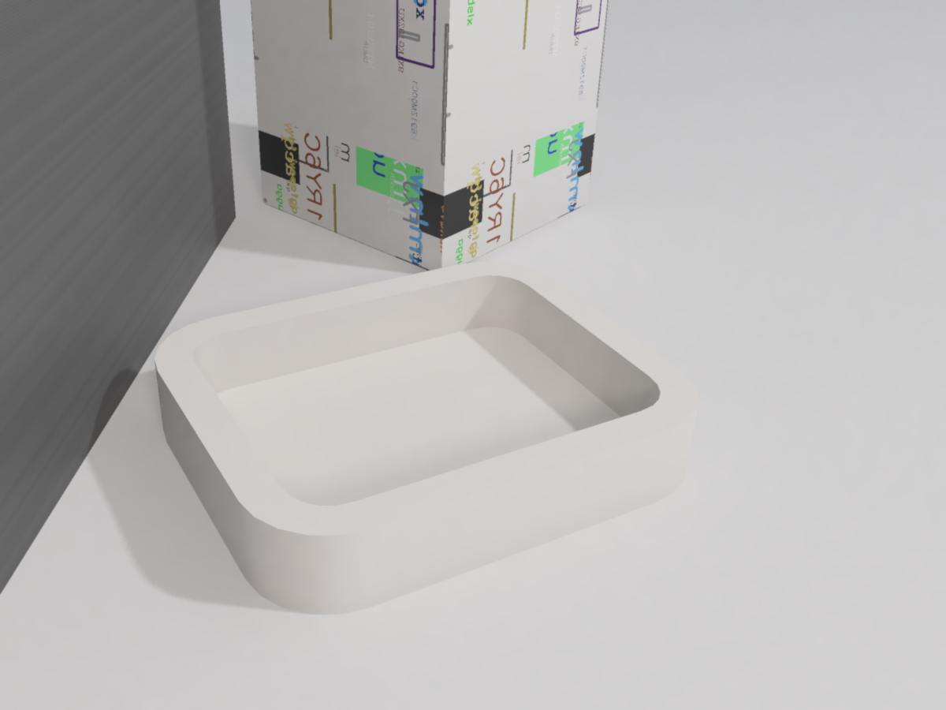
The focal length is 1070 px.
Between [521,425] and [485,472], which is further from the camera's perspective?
[521,425]

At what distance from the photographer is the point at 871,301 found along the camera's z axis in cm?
28.0

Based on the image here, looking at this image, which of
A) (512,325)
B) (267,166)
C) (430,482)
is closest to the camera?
(430,482)

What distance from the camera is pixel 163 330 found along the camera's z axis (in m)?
0.249

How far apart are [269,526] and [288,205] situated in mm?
161

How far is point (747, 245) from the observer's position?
1.008ft

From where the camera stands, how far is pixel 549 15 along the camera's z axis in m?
0.277

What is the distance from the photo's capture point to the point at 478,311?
0.250 metres

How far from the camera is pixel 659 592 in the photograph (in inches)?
7.14

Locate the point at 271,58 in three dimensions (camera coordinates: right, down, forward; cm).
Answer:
(-5.5, -8.1, 29.1)

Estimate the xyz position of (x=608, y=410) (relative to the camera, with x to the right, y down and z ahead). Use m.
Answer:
(0.028, 0.012, 0.224)

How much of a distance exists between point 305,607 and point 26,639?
0.043 m

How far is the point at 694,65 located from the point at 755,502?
0.315 meters

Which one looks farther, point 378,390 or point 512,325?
point 512,325

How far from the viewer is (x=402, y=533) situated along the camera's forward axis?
17.1 cm

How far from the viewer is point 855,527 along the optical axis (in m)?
0.199

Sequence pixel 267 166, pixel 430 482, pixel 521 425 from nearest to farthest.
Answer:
pixel 430 482
pixel 521 425
pixel 267 166

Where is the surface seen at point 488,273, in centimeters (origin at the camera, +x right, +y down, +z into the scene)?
(0.4, -1.9, 24.7)

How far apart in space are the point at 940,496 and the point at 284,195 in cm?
19.2

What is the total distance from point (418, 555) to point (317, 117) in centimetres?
15.2

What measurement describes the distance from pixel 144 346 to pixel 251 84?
0.697 feet

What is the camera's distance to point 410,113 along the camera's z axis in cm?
26.6
